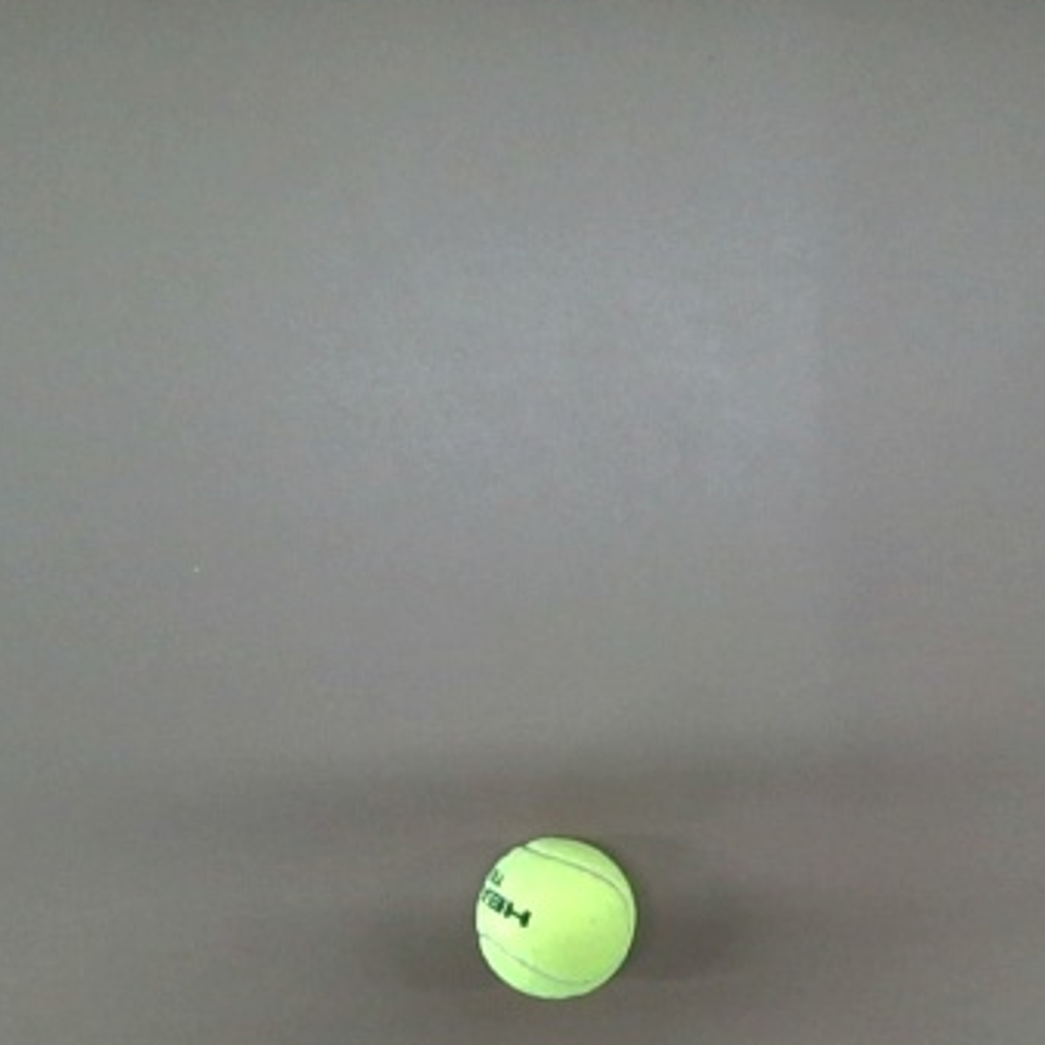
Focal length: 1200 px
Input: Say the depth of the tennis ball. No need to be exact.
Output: 47cm.
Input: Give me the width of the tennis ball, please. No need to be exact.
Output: 6cm.
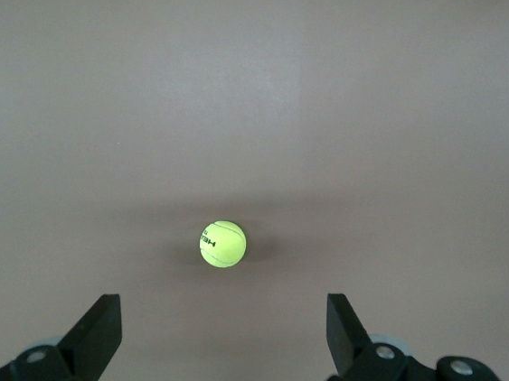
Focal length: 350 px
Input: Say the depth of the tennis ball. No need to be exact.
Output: 47cm.
